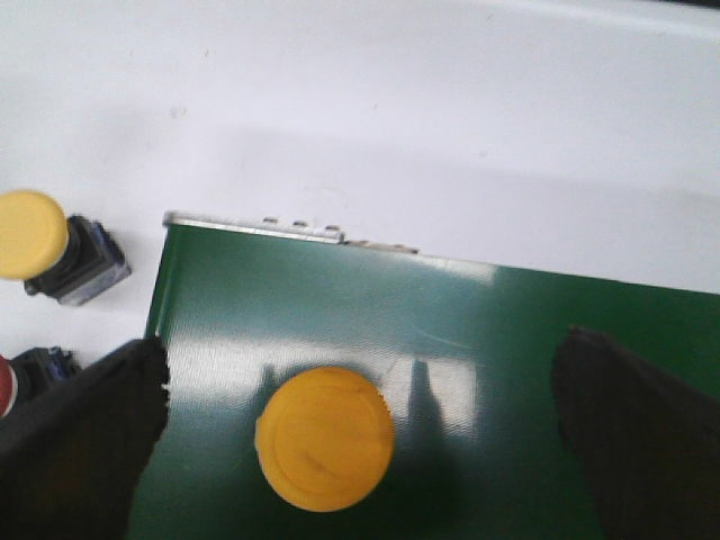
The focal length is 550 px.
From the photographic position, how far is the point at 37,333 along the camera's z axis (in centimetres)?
28.5

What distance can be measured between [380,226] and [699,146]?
196 mm

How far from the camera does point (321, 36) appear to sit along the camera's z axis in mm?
339

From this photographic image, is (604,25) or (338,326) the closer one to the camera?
(338,326)

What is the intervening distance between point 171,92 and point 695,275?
31.5 cm

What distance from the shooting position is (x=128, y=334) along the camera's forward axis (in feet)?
0.950

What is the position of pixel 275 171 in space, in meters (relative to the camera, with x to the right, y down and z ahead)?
(-0.049, -0.042, 0.316)

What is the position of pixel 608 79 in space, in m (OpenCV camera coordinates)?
(0.150, -0.101, 0.339)

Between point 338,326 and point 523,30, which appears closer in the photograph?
point 338,326

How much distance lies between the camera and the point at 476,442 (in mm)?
221

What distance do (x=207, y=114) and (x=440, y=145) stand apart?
5.41 inches

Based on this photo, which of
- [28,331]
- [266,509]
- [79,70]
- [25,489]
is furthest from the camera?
[79,70]

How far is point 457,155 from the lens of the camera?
32.3 cm

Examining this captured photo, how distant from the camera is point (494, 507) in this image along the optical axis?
8.44 inches

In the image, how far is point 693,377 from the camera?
0.230 m

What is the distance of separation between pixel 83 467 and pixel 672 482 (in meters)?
0.078

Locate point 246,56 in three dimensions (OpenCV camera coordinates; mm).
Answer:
(-69, -113, 333)

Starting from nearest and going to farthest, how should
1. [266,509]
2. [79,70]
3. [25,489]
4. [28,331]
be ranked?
[25,489] → [266,509] → [28,331] → [79,70]

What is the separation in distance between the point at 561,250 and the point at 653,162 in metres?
0.080

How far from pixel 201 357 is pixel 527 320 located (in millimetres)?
136

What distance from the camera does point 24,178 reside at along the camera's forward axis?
30.8 centimetres

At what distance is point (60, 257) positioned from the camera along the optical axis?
0.771 feet

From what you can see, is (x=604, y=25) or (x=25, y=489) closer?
(x=25, y=489)
